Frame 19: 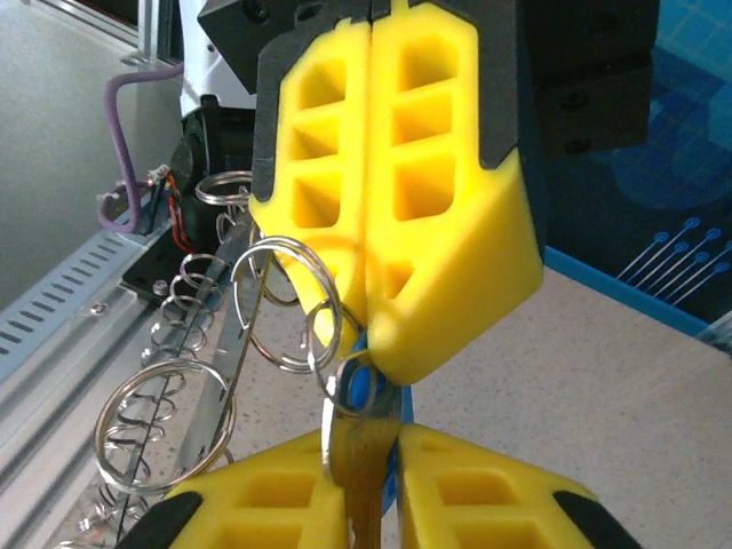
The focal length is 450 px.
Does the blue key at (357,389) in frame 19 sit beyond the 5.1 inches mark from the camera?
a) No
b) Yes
a
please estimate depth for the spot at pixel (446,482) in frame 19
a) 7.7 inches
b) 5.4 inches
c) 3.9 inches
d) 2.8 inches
d
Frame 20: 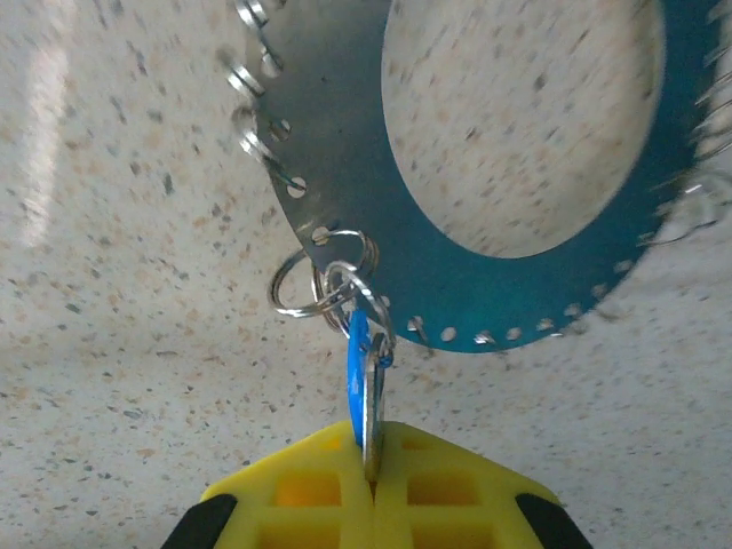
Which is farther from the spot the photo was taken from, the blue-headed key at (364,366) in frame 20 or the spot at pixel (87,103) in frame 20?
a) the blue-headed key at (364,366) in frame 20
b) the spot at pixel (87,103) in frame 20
b
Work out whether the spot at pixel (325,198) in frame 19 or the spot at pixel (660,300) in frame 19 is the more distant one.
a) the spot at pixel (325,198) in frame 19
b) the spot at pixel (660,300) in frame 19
b
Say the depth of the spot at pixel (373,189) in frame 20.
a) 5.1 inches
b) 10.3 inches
a
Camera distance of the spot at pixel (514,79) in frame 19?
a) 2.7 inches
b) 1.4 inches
a
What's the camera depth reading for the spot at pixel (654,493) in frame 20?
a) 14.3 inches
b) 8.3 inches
b
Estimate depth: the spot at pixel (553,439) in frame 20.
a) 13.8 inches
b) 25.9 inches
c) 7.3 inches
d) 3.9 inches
c
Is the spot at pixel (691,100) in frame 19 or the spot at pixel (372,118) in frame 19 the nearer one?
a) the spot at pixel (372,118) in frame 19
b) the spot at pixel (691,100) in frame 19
a
